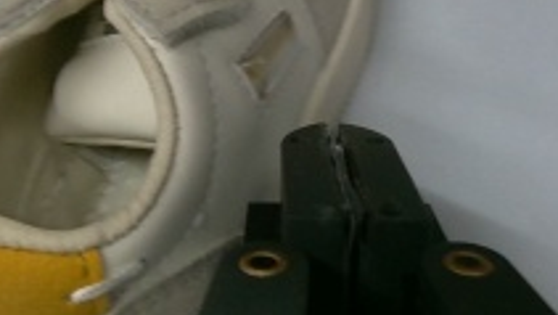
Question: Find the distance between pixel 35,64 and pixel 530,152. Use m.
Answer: 0.119m.

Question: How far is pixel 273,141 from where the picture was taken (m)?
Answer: 0.109m.

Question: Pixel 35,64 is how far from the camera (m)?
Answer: 0.138m.

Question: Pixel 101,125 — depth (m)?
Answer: 0.126m.

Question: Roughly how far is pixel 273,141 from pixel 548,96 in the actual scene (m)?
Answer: 0.073m.

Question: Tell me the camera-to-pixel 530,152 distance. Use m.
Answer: 0.132m.

